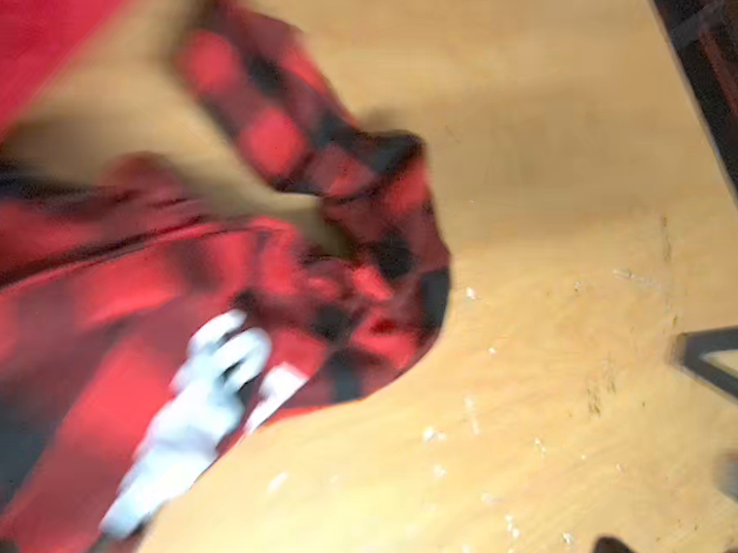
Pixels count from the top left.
Input: How far does the camera sit from the spot at pixel <109, 209>?
Output: 27.4 cm
Input: Find the distance between the spot at pixel <704, 340> and the spot at pixel <545, 42>.
Output: 37.8 cm
Input: Estimate depth: the spot at pixel <535, 498>.
Output: 47.1 cm
Input: Depth reading at the spot at pixel <538, 82>?
Output: 58.6 cm
